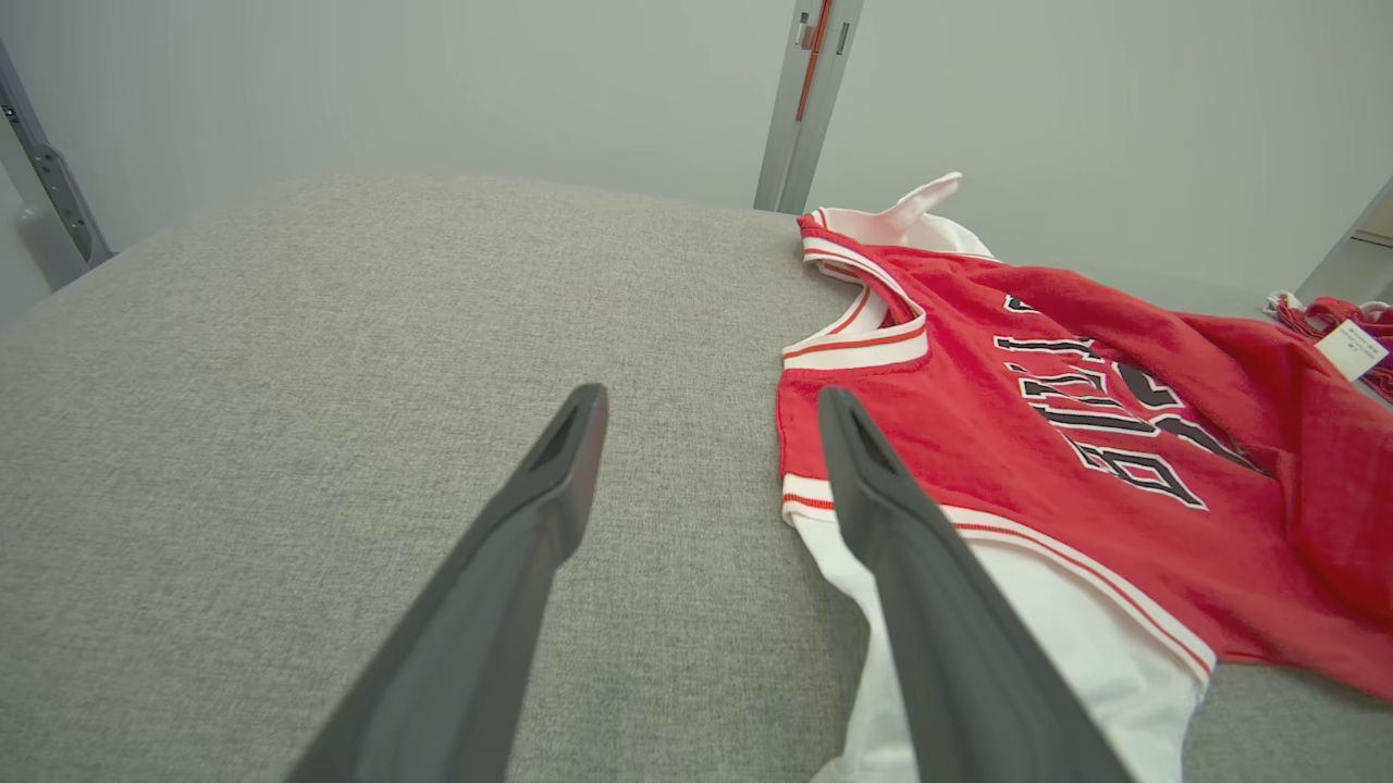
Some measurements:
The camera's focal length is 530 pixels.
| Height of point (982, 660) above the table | 0.117 m. |
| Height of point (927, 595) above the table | 0.113 m. |
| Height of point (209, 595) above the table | 0.000 m. |
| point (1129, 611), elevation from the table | 0.019 m. |
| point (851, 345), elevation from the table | 0.024 m. |
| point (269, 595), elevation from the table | 0.000 m. |
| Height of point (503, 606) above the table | 0.103 m. |
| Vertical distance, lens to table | 0.172 m. |
